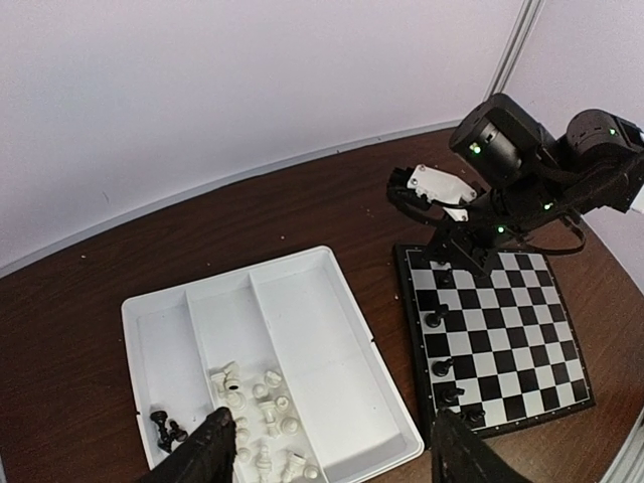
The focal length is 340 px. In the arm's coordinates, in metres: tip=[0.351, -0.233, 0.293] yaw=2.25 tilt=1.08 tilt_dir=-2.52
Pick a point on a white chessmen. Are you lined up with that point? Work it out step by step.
White chessmen: at (296, 462)
Going straight down, the gripper lands at: (305, 459)
Error right in the image ~ -0.010 m
Error up in the image ~ -0.004 m
Image right, in the arm's axes = (cos(yaw), sin(yaw)) = (cos(2.25), sin(2.25)) = (-0.628, 0.778)
Image up, in the arm's axes = (-sin(yaw), cos(yaw)) = (-0.778, -0.628)
Move = error right * image right + error up * image up = -0.010 * (-0.628, 0.778) + (-0.004) * (-0.778, -0.628) = (0.009, -0.005) m
New position = tip + move = (0.351, -0.233) + (0.009, -0.005) = (0.360, -0.238) m
Length of the move = sqrt(0.009**2 + (-0.005)**2) = 0.010 m
Lined up (within 0.02 m)? 0.010 < 0.02, so yes
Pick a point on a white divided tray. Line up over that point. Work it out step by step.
White divided tray: at (285, 316)
Going straight down, the gripper lands at: (305, 459)
Error right in the image ~ -0.032 m
Error up in the image ~ 0.169 m
Image right, in the arm's axes = (cos(yaw), sin(yaw)) = (cos(2.25), sin(2.25)) = (-0.628, 0.778)
Image up, in the arm's axes = (-sin(yaw), cos(yaw)) = (-0.778, -0.628)
Move = error right * image right + error up * image up = -0.032 * (-0.628, 0.778) + 0.169 * (-0.778, -0.628) = (-0.111, -0.131) m
New position = tip + move = (0.351, -0.233) + (-0.111, -0.131) = (0.240, -0.364) m
Length of the move = sqrt((-0.111)**2 + (-0.131)**2) = 0.172 m
Lined up before moving (within 0.02 m)? 0.172 >= 0.02, so no
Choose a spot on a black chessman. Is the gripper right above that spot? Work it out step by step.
Black chessman: at (441, 367)
Going straight down, the gripper lands at: (305, 459)
Error right in the image ~ 0.156 m
Error up in the image ~ 0.102 m
Image right, in the arm's axes = (cos(yaw), sin(yaw)) = (cos(2.25), sin(2.25)) = (-0.628, 0.778)
Image up, in the arm's axes = (-sin(yaw), cos(yaw)) = (-0.778, -0.628)
Move = error right * image right + error up * image up = 0.156 * (-0.628, 0.778) + 0.102 * (-0.778, -0.628) = (-0.177, 0.057) m
New position = tip + move = (0.351, -0.233) + (-0.177, 0.057) = (0.174, -0.176) m
Length of the move = sqrt((-0.177)**2 + 0.057**2) = 0.186 m
Lined up (within 0.02 m)? 0.186 >= 0.02, so no
